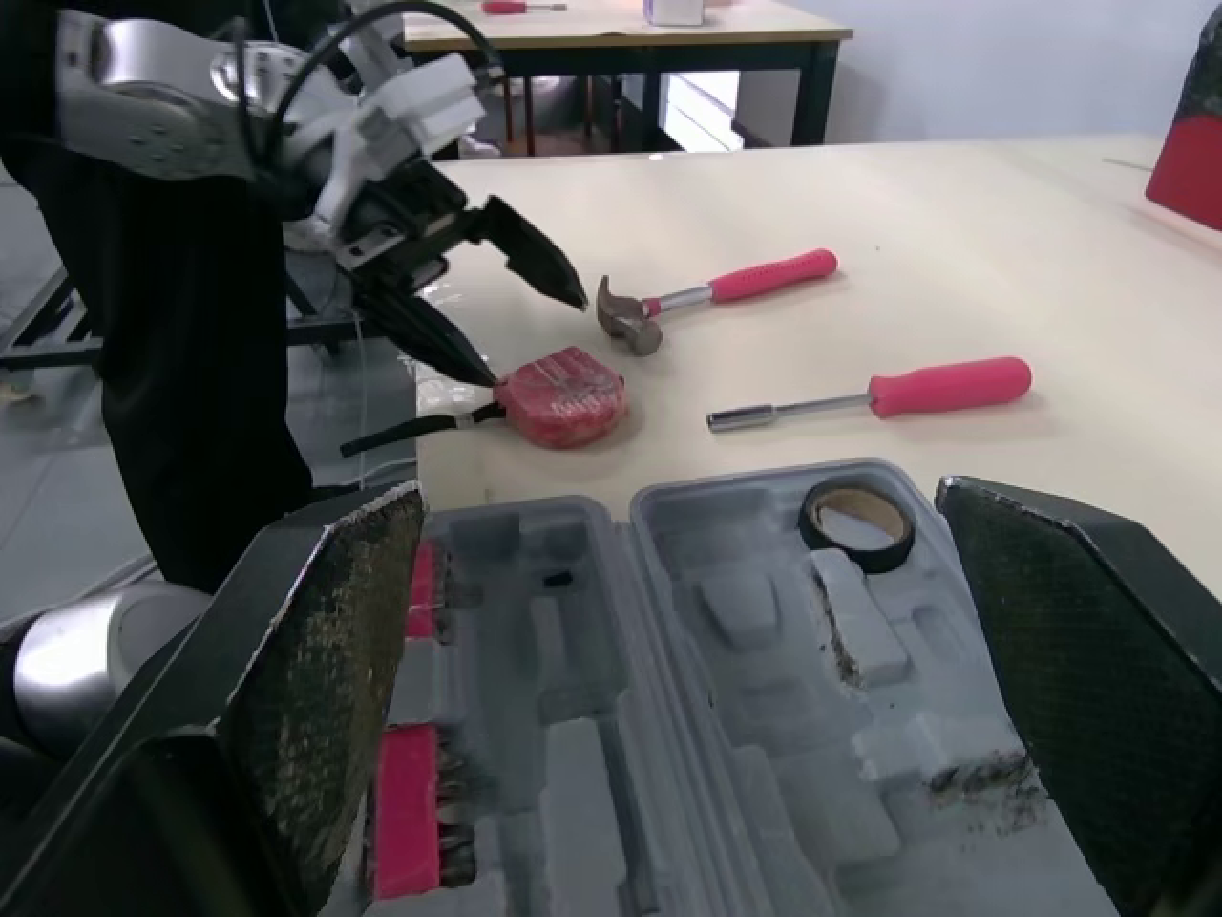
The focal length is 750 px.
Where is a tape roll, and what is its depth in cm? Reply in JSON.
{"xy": [850, 497], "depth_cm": 30.7}
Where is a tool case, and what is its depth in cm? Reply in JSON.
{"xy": [707, 721], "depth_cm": 22.7}
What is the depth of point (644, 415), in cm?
37.9
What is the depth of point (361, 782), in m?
0.076
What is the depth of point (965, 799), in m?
0.217
